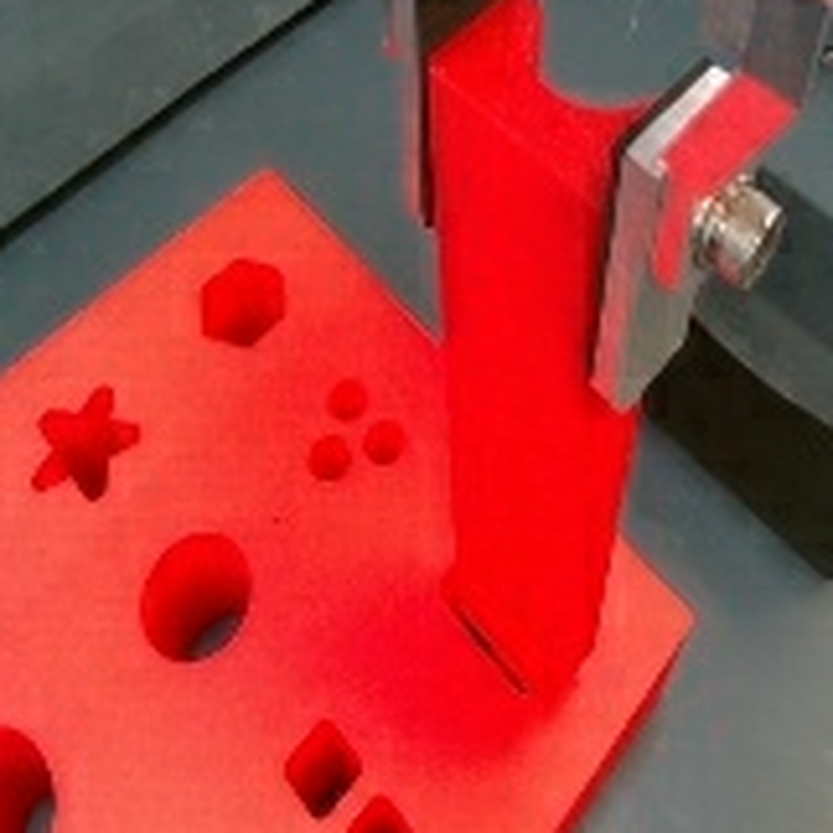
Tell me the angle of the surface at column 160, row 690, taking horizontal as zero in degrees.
0
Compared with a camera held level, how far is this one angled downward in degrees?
55
